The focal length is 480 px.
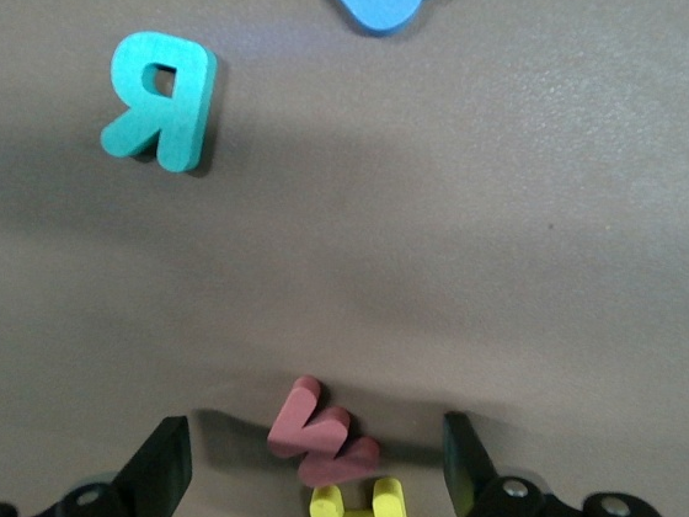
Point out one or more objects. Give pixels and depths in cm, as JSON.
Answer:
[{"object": "yellow letter", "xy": [358, 515], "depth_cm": 15.4}, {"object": "red letter", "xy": [321, 431], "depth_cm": 14.4}]

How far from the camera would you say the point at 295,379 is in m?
0.149

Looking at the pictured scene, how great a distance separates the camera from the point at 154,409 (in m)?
0.155

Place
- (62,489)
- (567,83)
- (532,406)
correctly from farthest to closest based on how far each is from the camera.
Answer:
(62,489) → (532,406) → (567,83)

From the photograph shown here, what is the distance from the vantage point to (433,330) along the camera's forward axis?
14.1 cm

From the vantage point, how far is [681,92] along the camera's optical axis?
0.396ft

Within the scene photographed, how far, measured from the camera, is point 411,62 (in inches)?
4.91

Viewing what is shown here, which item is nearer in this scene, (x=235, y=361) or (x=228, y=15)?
(x=228, y=15)

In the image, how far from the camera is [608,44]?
12.0 cm

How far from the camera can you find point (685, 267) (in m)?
0.131

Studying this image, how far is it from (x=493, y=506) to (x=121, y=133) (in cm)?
12.8

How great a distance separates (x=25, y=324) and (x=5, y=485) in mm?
62

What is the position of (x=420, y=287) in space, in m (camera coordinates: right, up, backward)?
(0.022, -0.008, -0.138)

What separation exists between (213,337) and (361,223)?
0.191 ft

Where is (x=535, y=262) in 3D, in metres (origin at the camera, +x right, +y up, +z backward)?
(0.054, -0.001, -0.134)

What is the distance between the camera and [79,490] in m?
0.107

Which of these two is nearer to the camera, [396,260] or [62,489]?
[396,260]

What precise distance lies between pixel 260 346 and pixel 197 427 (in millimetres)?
36
